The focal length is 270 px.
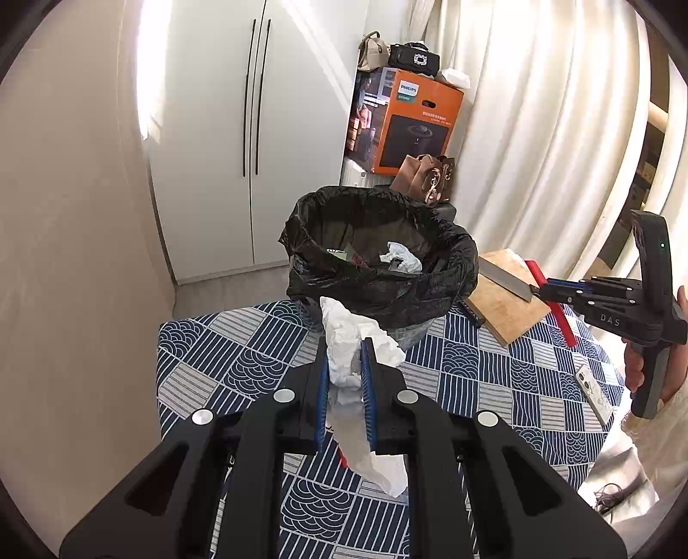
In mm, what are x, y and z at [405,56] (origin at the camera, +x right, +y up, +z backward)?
(265, 942, -801)

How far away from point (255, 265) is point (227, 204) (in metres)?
0.449

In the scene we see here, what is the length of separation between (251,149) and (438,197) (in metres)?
0.909

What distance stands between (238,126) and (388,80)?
69.6 centimetres

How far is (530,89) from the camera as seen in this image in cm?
66.8

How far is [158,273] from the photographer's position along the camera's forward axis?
1.015 metres

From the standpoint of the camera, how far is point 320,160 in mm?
1292

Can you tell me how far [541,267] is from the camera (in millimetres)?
888

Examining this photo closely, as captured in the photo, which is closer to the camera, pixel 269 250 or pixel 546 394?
pixel 546 394

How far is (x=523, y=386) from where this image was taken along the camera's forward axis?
378mm

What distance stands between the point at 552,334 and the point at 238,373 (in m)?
0.682

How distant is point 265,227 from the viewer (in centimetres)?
141.8

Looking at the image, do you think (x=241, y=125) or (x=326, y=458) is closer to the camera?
(x=326, y=458)

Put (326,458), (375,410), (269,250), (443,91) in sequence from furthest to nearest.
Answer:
(269,250), (443,91), (326,458), (375,410)

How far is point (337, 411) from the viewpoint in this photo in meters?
0.113

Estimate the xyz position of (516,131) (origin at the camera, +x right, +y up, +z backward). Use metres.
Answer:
(0.741, 0.633, -0.818)

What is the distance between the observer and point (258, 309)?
1.440 feet

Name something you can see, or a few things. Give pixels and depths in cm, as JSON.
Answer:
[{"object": "crumpled white tissue", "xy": [353, 357], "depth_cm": 11.7}]
